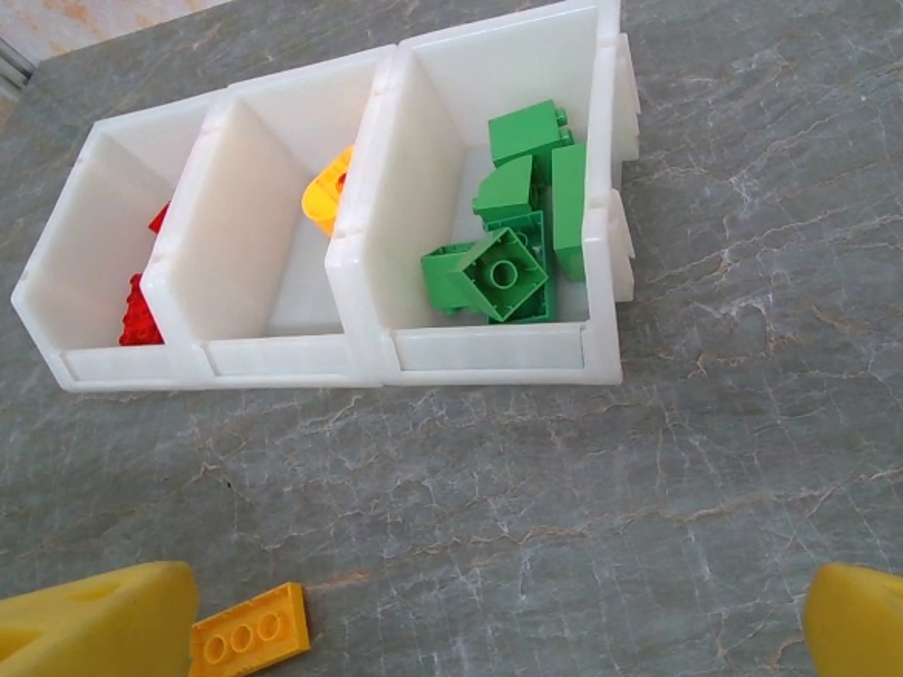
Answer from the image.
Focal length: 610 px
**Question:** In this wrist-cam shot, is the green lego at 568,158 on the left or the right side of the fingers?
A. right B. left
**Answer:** A. right

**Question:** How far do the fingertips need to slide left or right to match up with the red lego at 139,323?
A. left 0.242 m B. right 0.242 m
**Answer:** A. left 0.242 m

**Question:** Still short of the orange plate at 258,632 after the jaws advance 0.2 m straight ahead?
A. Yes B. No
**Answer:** B. No

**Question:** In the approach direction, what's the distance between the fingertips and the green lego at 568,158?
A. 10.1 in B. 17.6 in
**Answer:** A. 10.1 in

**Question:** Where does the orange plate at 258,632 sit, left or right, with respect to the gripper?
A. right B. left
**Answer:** B. left

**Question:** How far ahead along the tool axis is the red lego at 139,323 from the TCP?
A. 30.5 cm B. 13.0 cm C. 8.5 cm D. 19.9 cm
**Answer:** A. 30.5 cm

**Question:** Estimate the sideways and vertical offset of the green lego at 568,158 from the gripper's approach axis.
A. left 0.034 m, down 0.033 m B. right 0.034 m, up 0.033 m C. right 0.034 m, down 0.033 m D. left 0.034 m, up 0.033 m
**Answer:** B. right 0.034 m, up 0.033 m

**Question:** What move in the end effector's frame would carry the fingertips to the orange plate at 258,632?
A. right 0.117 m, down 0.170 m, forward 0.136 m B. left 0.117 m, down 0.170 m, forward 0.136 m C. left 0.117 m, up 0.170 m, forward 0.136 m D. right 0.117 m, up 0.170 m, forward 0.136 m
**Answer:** B. left 0.117 m, down 0.170 m, forward 0.136 m

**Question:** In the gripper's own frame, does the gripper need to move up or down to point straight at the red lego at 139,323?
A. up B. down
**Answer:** B. down

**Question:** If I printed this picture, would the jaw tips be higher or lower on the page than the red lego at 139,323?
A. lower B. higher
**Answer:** A. lower

